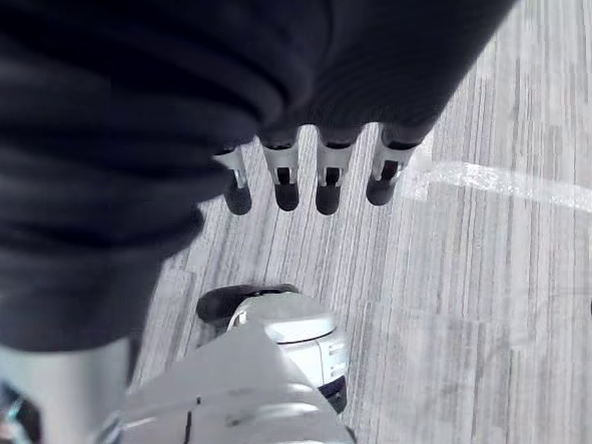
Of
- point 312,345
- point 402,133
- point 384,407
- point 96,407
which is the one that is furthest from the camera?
point 384,407

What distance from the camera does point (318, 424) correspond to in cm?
17.4

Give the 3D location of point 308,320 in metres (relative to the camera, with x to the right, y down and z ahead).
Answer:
(0.012, 0.099, 0.314)

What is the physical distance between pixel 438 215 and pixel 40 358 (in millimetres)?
601

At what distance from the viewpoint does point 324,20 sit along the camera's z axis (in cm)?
5.5

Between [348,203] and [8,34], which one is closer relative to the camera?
[8,34]

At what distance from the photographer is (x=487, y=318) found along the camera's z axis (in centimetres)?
56.0

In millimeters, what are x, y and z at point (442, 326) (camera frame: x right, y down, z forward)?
(255, 182, 553)

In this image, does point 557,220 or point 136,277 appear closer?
point 136,277

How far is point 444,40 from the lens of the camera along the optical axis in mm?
63

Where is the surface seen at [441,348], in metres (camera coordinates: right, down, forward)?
(0.251, 0.219, 0.547)

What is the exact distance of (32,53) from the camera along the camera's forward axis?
3.9 cm

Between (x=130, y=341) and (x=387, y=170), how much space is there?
13.0cm

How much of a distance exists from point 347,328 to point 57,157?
54.5 cm

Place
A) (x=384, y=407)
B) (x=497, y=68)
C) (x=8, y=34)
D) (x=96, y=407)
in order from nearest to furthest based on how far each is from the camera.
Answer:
(x=8, y=34) → (x=96, y=407) → (x=384, y=407) → (x=497, y=68)

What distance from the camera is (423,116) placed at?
102mm

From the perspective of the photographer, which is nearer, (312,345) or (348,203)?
(312,345)

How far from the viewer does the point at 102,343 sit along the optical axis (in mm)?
64

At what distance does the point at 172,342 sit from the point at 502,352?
1.859ft

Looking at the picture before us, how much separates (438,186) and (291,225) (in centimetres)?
28.0

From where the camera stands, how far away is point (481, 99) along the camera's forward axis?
0.634m

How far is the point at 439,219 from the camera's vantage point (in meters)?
0.581

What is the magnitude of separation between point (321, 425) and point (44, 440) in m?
0.129
